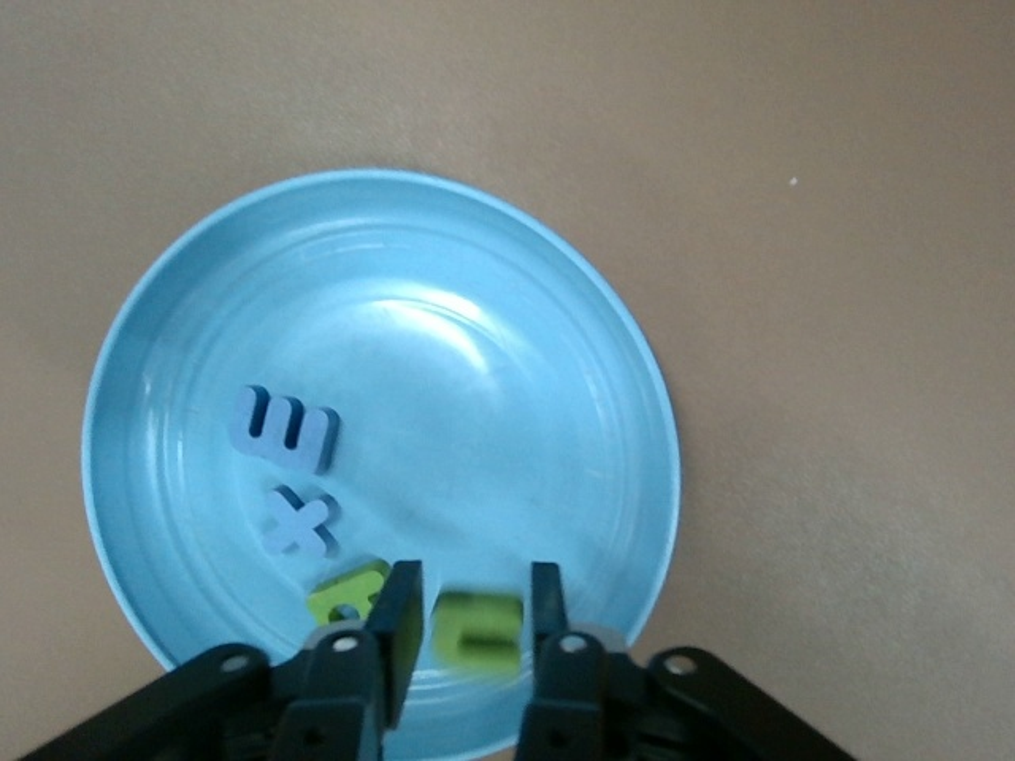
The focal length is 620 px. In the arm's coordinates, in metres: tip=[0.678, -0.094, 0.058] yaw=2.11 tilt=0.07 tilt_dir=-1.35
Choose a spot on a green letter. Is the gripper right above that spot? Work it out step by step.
Green letter: pixel (479, 630)
Going straight down, the gripper lands at: (474, 619)
Error right in the picture ≈ 0.003 m
Error up in the picture ≈ 0.001 m
Picture right, in the arm's axes = (cos(yaw), sin(yaw)) = (cos(2.11), sin(2.11)) = (-0.513, 0.858)
Picture up, in the arm's axes = (-sin(yaw), cos(yaw)) = (-0.858, -0.513)
Move = error right * picture right + error up * picture up = 0.003 * (-0.513, 0.858) + 0.001 * (-0.858, -0.513) = (-0.002, 0.002) m
New position = tip + move = (0.678, -0.094) + (-0.002, 0.002) = (0.676, -0.092) m
Distance to move = sqrt((-0.002)^2 + 0.002^2) = 0.003 m
Lined up (within 0.02 m)? 0.003 < 0.02, so yes
